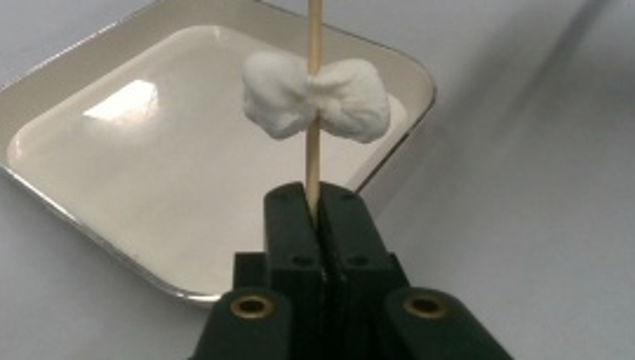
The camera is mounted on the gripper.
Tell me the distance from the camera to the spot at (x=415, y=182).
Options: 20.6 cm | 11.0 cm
20.6 cm
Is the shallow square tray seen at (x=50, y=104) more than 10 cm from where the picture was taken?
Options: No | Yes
Yes
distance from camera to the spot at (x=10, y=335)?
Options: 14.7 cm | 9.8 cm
14.7 cm
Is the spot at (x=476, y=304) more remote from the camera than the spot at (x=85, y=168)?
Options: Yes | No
No
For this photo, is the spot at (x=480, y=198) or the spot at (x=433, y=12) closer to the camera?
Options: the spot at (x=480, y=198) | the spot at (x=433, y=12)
the spot at (x=480, y=198)
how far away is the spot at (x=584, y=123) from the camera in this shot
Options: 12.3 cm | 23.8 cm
23.8 cm
